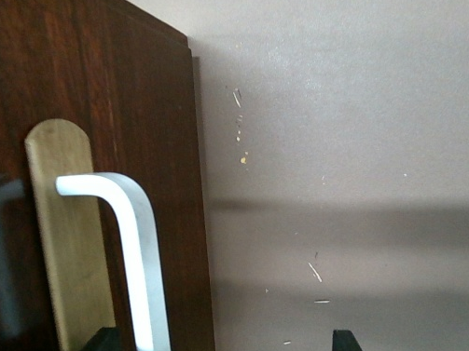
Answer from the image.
Does reaching the handle bar at pixel <140, 280> mean moving the hand left or right?
A: right
B: left
B
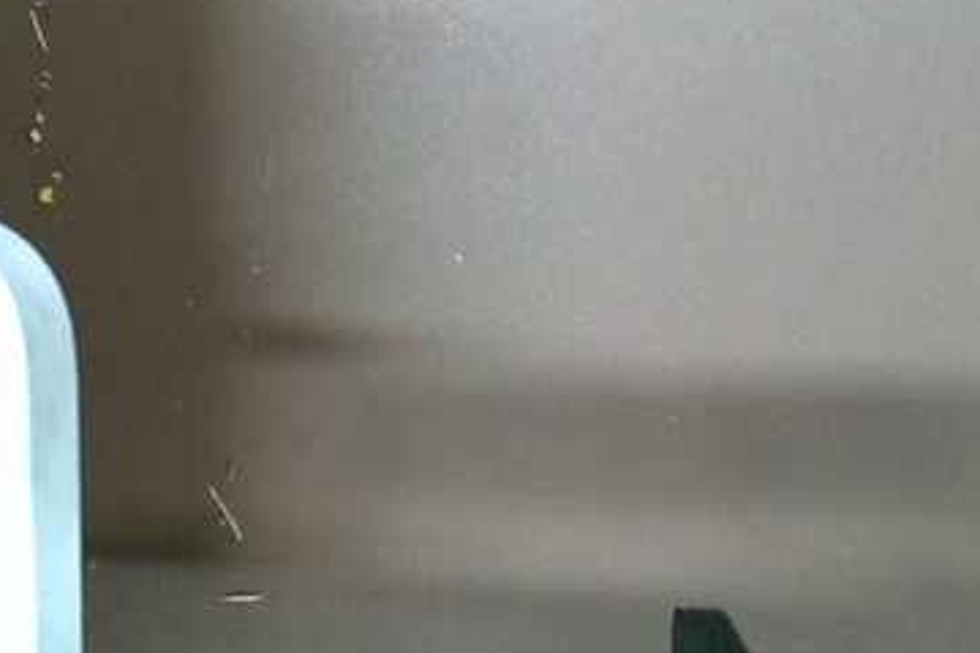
Does reaching the handle at pixel <17, 469> mean moving the hand left or right?
A: right
B: left
B
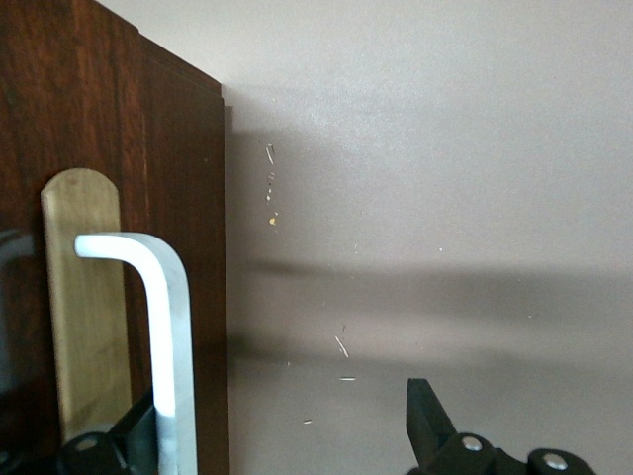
Does reaching the white handle at pixel <162, 327> mean moving the hand left or right?
A: right
B: left
B
